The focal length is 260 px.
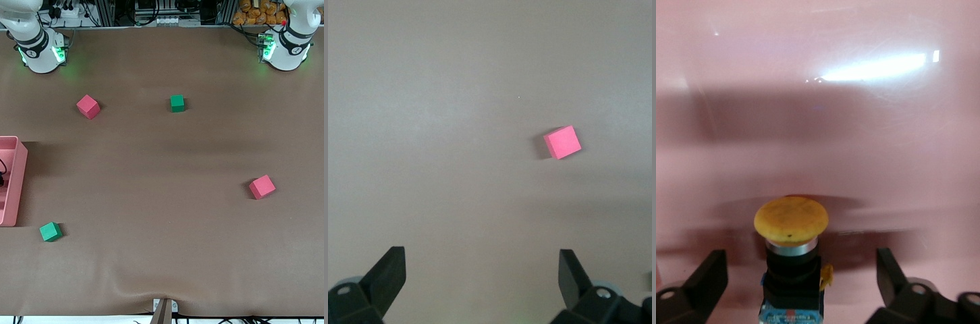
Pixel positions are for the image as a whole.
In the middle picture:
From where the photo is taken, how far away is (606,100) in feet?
2.069

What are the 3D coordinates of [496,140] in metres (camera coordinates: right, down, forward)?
(0.018, -0.053, 0.649)

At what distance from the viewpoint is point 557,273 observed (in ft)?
2.219

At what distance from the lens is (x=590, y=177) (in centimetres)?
65.0

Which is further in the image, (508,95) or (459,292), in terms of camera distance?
(459,292)

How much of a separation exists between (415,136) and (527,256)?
1.368 feet

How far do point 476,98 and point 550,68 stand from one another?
19.4 centimetres

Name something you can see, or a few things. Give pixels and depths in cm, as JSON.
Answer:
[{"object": "table", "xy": [481, 260], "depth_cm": 67.9}]

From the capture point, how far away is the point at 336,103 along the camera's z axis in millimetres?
653

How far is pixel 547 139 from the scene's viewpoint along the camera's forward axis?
0.610 meters

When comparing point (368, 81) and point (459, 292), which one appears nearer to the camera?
point (368, 81)

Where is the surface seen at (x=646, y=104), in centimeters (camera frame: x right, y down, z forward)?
(38.7, -14.2, 62.8)

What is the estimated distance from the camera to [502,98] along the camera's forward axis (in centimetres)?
63.9

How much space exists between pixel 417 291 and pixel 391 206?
0.237m

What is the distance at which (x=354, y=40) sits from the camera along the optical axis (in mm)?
638

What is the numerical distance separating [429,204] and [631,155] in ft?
1.719

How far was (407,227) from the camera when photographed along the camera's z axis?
67.8 centimetres
